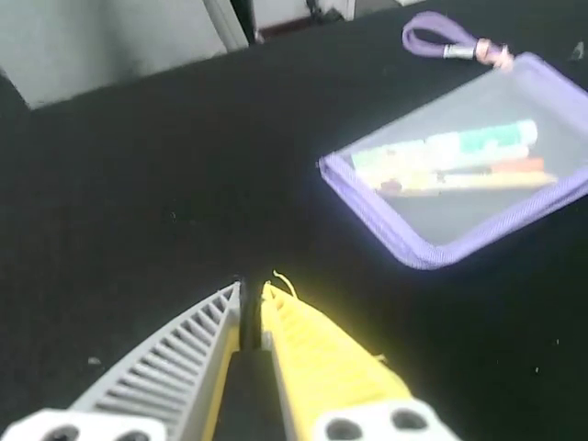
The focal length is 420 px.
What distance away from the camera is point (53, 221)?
355 mm

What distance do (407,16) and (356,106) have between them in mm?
163

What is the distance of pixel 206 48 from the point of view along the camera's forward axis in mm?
645

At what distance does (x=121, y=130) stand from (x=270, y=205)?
0.19m

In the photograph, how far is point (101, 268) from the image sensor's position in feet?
1.04

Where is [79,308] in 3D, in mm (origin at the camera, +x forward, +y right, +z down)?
(300, -146, 67)

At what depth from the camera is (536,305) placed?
261 millimetres

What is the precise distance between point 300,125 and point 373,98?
7.5cm

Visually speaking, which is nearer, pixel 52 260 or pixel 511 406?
pixel 511 406

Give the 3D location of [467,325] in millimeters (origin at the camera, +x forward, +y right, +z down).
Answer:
(259, 113, 68)

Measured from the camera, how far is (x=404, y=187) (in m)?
0.33

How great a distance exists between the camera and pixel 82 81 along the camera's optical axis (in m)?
0.59

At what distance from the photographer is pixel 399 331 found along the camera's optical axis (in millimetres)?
261

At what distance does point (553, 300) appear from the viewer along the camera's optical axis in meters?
0.26

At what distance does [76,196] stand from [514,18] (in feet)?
1.58

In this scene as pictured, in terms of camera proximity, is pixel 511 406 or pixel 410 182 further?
pixel 410 182

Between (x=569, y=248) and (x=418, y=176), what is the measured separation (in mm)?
112

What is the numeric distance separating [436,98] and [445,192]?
0.11m

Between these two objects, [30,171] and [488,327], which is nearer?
[488,327]

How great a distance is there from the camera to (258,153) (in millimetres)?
373

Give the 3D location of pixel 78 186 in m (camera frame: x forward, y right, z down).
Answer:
(0.378, -0.185, -0.026)
